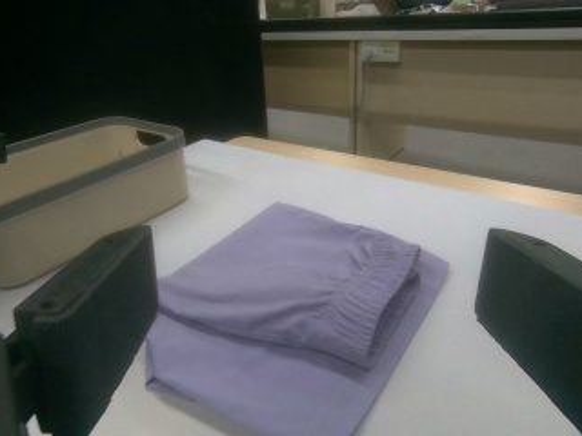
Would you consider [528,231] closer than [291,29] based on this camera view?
Yes

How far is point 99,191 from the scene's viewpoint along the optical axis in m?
0.412

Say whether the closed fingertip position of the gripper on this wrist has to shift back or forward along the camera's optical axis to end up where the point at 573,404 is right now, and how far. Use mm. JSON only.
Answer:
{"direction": "back", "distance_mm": 40}

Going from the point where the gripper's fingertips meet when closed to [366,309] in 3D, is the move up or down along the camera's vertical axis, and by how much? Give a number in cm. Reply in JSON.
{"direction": "down", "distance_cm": 5.3}

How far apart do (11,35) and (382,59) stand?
4.275ft

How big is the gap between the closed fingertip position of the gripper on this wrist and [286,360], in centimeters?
19.5

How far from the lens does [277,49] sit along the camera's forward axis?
74.60 inches

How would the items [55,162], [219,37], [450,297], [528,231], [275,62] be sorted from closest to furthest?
[450,297], [528,231], [55,162], [219,37], [275,62]

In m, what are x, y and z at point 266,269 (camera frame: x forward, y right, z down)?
(0.362, -0.023, 0.048)

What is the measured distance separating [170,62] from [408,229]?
1.026 metres

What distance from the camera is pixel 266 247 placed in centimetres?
40.1

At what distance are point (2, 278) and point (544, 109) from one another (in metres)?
1.656

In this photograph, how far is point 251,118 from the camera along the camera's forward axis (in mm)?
1520

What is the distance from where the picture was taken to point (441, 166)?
2195mm

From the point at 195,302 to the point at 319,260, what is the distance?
0.117 meters

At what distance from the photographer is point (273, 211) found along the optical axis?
0.453 m

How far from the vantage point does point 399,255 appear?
1.073ft

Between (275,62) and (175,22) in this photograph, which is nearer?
(175,22)

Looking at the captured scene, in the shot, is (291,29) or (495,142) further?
(495,142)

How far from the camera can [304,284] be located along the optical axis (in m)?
0.304

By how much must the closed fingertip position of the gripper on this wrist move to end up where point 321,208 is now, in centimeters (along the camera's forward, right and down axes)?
(36.9, 3.1, -2.1)

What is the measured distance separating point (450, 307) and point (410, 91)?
1518 mm

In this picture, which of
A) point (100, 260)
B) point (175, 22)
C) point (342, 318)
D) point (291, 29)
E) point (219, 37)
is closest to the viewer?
point (100, 260)

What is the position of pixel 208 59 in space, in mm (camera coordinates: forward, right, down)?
(1287, -273, -523)

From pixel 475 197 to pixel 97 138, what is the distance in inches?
20.82

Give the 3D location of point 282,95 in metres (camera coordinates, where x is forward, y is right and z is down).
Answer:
(2.014, -0.043, -0.626)

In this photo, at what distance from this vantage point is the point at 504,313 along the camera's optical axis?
0.088 metres
